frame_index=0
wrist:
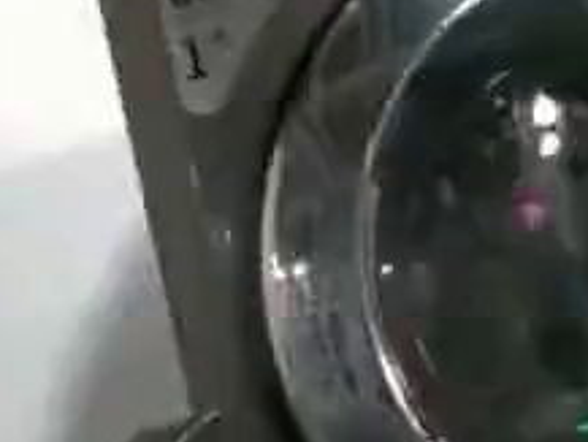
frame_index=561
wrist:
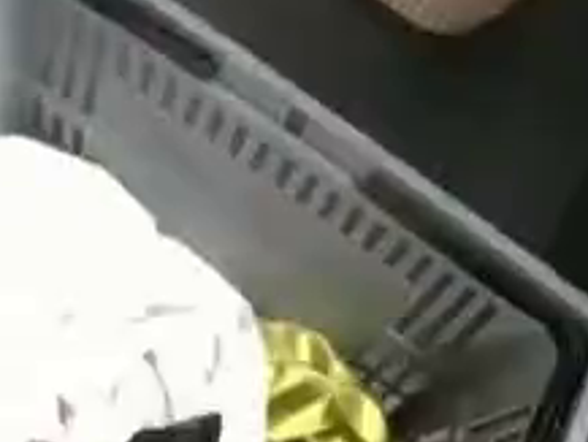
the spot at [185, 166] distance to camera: 55.1 centimeters
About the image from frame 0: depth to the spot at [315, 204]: 62.2 centimeters
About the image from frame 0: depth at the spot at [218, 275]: 64.5 centimeters
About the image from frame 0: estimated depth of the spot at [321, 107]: 63.0 centimeters
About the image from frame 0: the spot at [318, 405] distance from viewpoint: 60.2 centimeters
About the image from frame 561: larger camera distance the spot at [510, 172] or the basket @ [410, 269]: The spot at [510, 172]
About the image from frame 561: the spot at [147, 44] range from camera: 50.0 centimeters
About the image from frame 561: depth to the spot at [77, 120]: 57.4 centimeters
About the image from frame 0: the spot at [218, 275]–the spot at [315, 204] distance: 8.8 centimeters
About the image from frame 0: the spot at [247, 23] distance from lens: 65.0 centimeters
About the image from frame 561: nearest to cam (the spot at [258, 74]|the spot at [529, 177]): The spot at [258, 74]
